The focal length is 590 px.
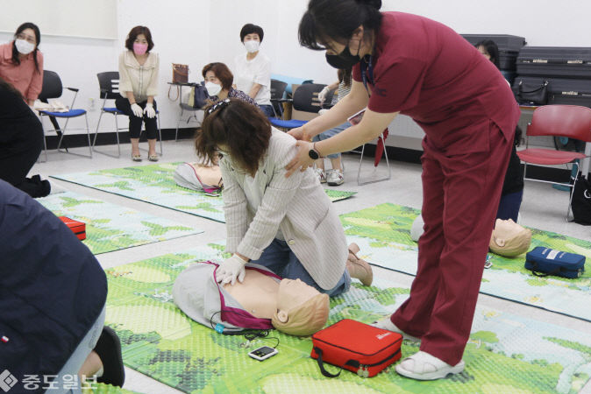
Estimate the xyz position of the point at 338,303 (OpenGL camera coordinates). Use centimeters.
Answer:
(18, -45, -248)

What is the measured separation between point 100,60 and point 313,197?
5.00m

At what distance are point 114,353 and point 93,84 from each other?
18.1ft

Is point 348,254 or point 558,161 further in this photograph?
point 558,161

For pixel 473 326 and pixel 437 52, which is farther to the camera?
pixel 473 326

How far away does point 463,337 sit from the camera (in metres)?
1.88

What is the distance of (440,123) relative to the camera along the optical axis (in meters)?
1.83

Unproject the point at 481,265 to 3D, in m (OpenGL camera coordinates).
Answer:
(0.58, -0.21, -1.85)

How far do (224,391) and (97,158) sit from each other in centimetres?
467

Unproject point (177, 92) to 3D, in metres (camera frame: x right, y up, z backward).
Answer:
(-1.47, 1.30, -7.38)

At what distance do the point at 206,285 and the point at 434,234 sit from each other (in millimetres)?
846

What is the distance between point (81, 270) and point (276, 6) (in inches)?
269

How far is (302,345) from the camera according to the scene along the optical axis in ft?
6.84

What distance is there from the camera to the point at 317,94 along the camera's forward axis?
606 centimetres

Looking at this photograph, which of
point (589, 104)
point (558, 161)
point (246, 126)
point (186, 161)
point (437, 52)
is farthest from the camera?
point (186, 161)

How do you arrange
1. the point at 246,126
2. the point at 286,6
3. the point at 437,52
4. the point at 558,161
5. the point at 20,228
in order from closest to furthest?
1. the point at 20,228
2. the point at 437,52
3. the point at 246,126
4. the point at 558,161
5. the point at 286,6

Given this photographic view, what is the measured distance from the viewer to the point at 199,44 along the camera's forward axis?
7.53 metres

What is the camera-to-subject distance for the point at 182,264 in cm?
287

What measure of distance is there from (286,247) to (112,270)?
863mm

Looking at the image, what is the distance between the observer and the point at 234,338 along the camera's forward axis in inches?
82.8

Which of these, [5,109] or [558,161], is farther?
[558,161]

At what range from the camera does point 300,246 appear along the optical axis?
2.27 meters

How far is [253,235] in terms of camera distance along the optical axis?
85.1 inches
